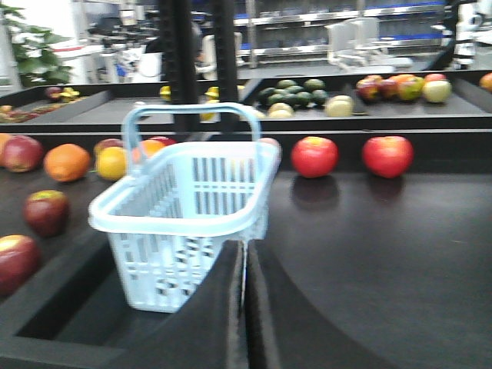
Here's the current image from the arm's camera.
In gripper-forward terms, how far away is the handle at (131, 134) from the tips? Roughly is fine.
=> Roughly 40 centimeters
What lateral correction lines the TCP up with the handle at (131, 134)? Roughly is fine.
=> Left 15 centimeters
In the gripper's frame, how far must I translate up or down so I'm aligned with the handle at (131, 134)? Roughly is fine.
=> Down 6 centimeters
